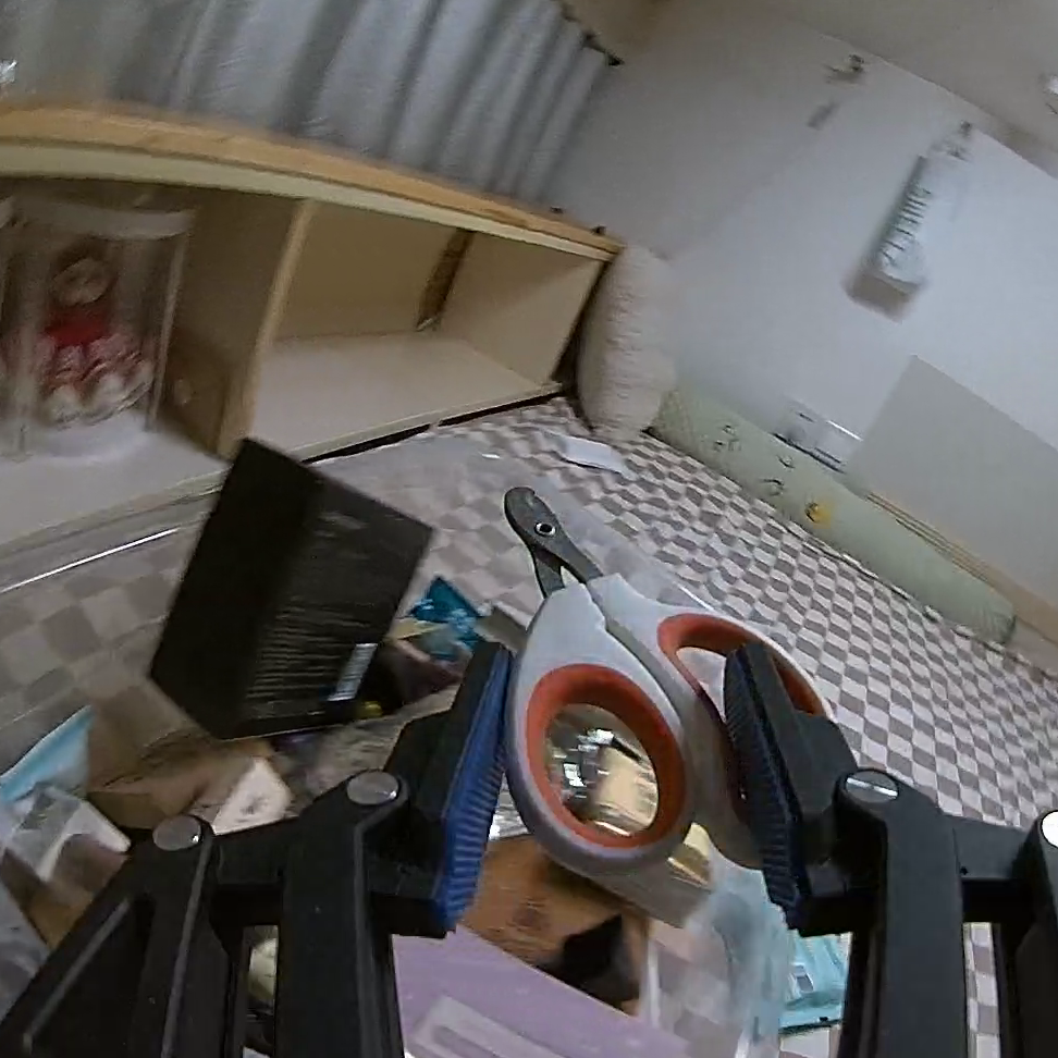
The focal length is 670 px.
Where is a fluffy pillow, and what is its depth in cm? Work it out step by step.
Pixel: (624, 342)
Edge pixels: (626, 248), (626, 440)
Span in pixels = 440 - 248 = 192 px
Physical span ≈ 34.0 cm
Depth = focal length × physical span / span in pixels = 670 × 34.0 / 192 = 118.6 cm
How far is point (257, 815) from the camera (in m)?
0.172
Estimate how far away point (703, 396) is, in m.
1.336
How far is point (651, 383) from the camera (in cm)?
119.3
